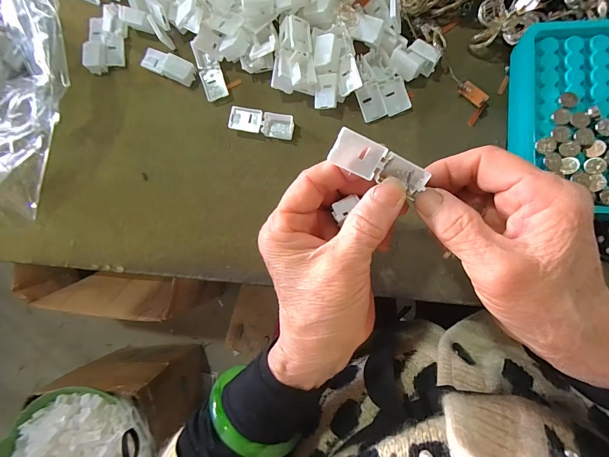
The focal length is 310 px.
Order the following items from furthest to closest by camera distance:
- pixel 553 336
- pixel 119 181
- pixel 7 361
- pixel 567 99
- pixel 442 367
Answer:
pixel 7 361, pixel 119 181, pixel 442 367, pixel 567 99, pixel 553 336

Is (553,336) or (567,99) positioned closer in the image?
(553,336)

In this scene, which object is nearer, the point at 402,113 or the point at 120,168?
the point at 402,113

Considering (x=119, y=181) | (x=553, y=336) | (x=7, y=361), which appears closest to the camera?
(x=553, y=336)

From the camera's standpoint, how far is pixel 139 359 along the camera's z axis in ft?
2.867

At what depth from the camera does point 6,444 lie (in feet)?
2.367

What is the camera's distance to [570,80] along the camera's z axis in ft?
0.709

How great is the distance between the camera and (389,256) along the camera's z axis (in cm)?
26.0

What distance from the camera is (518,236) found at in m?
0.153

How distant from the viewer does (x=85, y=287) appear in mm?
783

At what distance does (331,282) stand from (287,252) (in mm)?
31

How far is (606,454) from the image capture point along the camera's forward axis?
0.594 feet

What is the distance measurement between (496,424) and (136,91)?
0.380 m

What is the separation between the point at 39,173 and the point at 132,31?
16.1cm

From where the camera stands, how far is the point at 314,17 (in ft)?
0.847

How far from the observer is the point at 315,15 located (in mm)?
257

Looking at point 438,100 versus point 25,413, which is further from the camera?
point 25,413

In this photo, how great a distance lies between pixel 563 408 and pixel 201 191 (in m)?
0.339

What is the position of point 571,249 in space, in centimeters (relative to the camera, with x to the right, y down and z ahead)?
(11.7, 0.9, 13.7)

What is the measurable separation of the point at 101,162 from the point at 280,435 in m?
0.284

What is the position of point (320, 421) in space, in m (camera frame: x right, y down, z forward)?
(0.013, 0.167, 0.271)

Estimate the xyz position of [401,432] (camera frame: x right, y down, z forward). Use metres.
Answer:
(0.060, 0.126, 0.193)

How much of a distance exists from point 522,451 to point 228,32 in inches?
13.59
